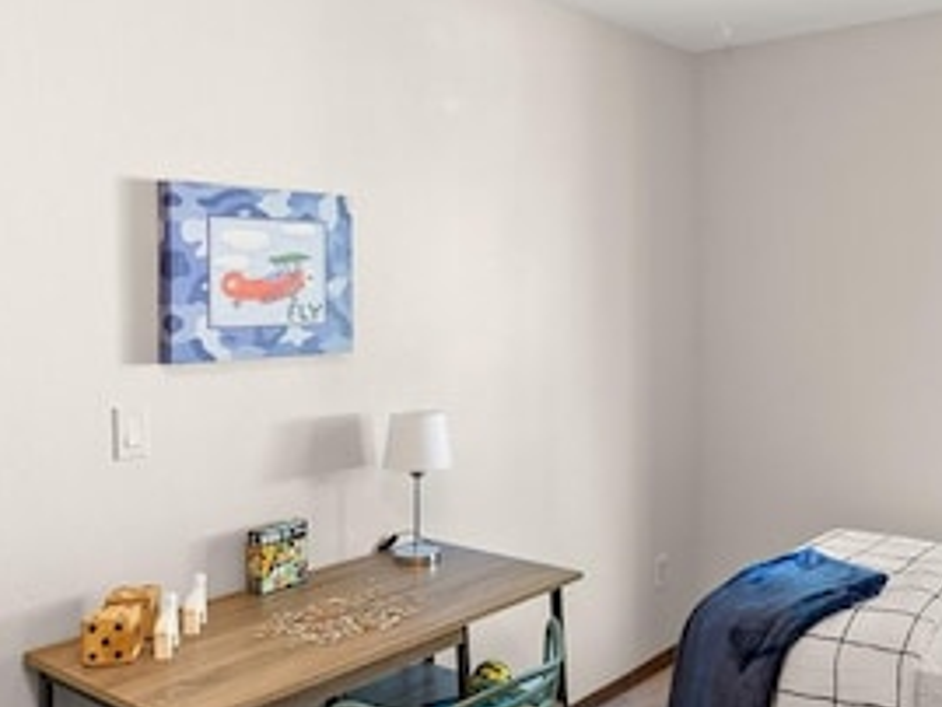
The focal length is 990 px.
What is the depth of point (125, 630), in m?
2.004
